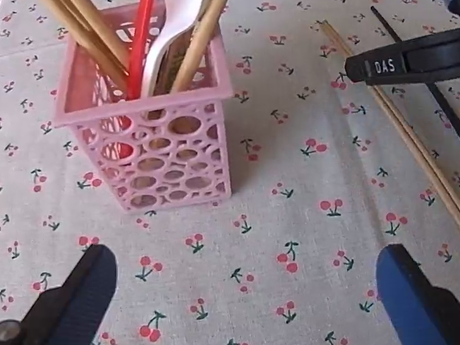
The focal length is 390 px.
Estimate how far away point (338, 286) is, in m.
0.205
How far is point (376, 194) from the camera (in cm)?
23.6
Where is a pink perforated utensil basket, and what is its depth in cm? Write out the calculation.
Pixel: (158, 151)
Opposite edges: (55, 125), (224, 121)
Size in pixels = √((224 − 55)² + (125 − 121)²) = 169 px
Physical size ≈ 7.3 cm
Depth = focal length × physical size ÷ size in pixels = 390 × 7.3 ÷ 169 = 16.8 cm
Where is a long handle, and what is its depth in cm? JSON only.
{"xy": [206, 26], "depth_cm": 16.3}
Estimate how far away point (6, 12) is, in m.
0.348
